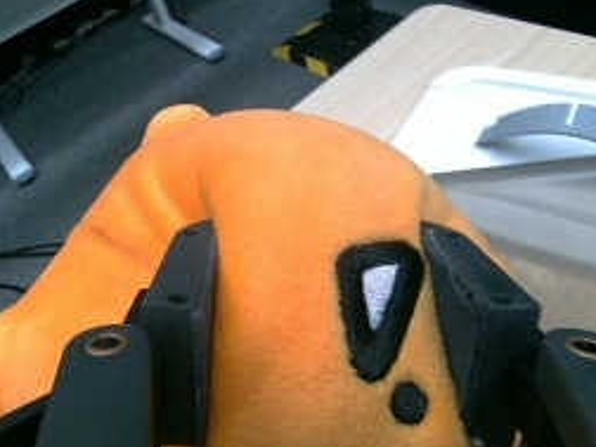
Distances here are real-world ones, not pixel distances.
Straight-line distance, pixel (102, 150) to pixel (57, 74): 60 cm.
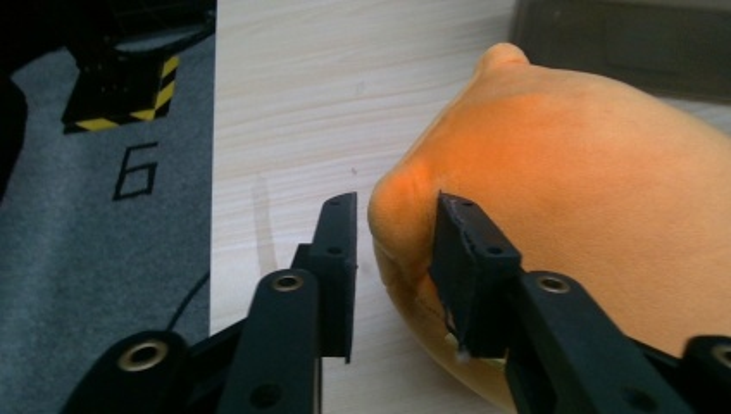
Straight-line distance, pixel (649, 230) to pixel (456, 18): 29 cm.
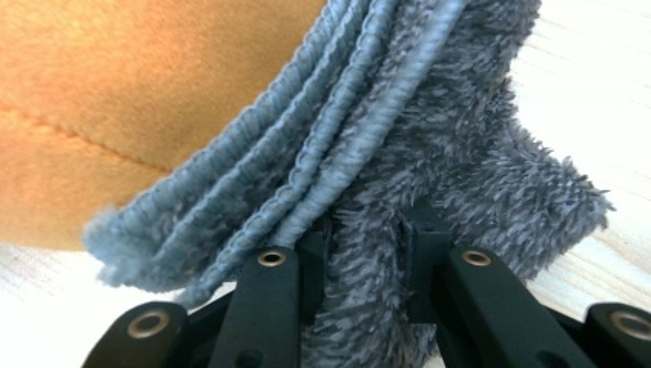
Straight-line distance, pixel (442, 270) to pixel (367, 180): 3 cm.
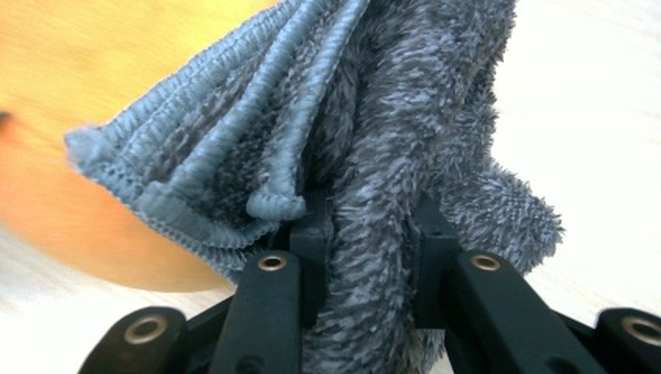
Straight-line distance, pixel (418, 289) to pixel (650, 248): 16 cm.
